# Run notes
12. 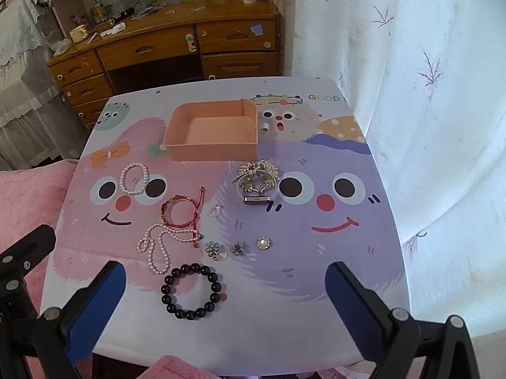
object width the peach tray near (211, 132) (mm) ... 188
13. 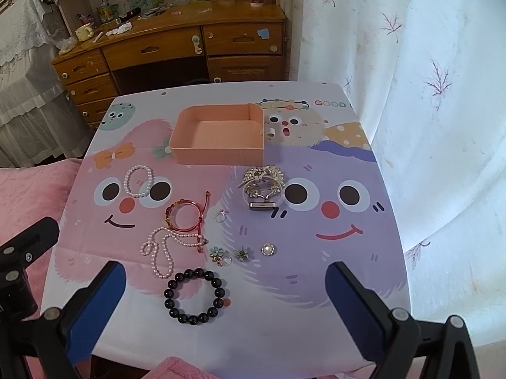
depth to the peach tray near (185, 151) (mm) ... 431
